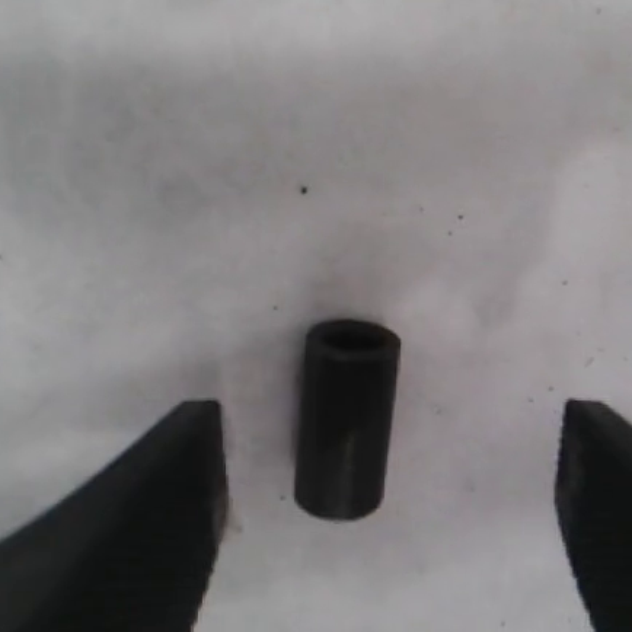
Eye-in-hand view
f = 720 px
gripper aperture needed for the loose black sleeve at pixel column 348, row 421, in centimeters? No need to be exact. 2 cm wide.
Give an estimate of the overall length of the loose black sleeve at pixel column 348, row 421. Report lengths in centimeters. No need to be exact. That's around 4 cm.
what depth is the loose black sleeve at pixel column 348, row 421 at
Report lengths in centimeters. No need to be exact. It's roughly 13 cm from the lens.
